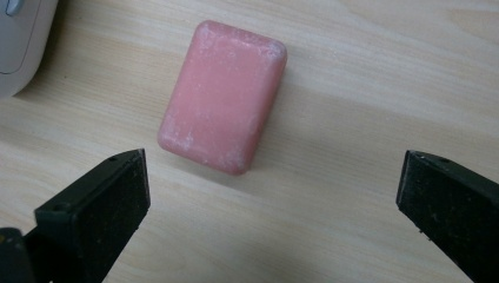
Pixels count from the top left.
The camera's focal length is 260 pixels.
So how long's the pink soap bar seen at <234, 63>?
A. 136 mm
B. 74 mm
=> B
Tell me how far into the scene the pink soap bar seen at <234, 63> sits, measured from the camera.
A. 134 mm
B. 13 mm
C. 62 mm
D. 29 mm
=> A
Give your best guess for how wide the pink soap bar seen at <234, 63> is.
A. 26 mm
B. 51 mm
C. 102 mm
D. 201 mm
=> B
